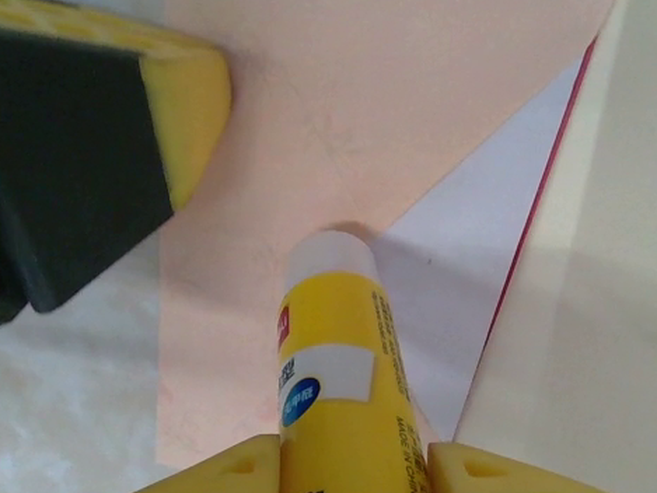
Question: need distance the point at column 391, row 377 to the yellow glue stick at column 342, row 369
No need to be exact.
Answer: 0.01 m

Question: how much further back is the point at column 406, row 212 compared to the yellow glue stick at column 342, row 369
No need to be exact.
Answer: 0.04 m

Question: closer to camera: the point at column 488, row 53 or the point at column 216, row 315?
Answer: The point at column 488, row 53

